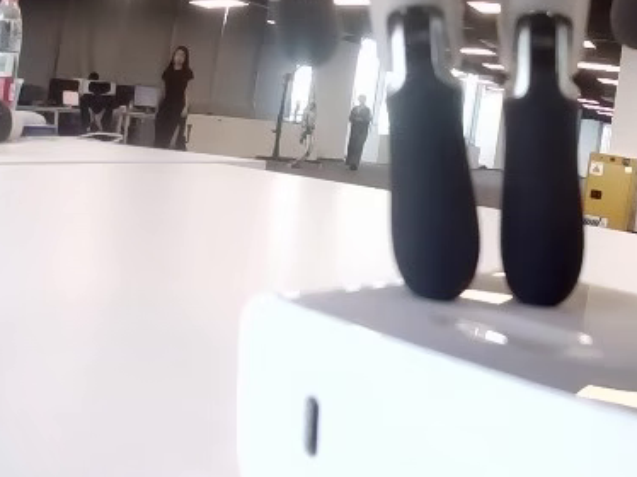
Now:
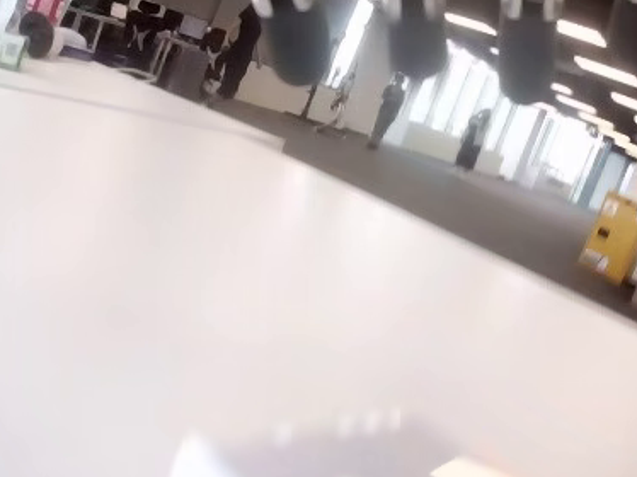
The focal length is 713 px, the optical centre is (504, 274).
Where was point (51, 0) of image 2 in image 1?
[2, 85]
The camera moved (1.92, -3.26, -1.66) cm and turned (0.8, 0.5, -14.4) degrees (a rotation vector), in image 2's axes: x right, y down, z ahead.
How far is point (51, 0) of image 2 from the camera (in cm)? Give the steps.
Same point in image 1: (2, 85)
Lens distortion: too large to triangulate
Depth by eye ≈ 84.7 cm
